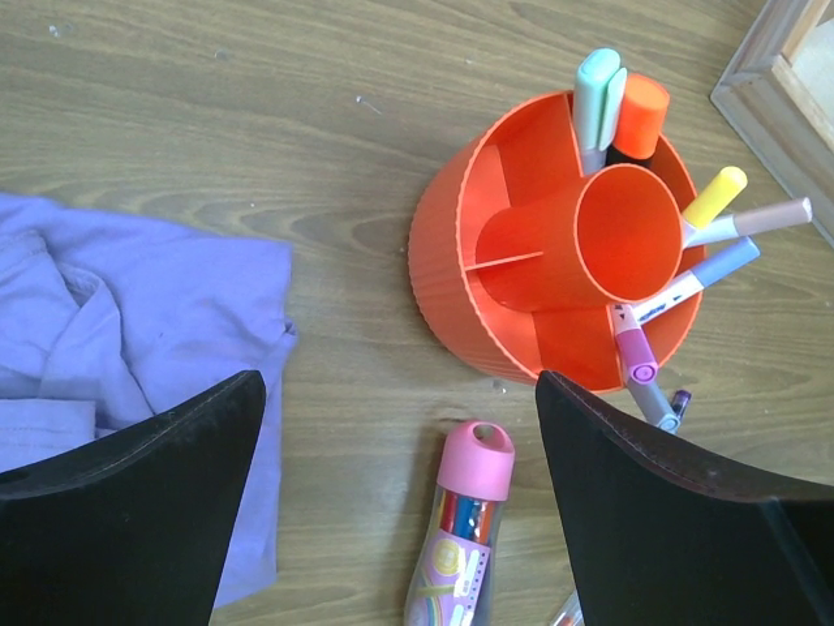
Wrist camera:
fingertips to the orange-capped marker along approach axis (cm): 14
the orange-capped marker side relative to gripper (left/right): right
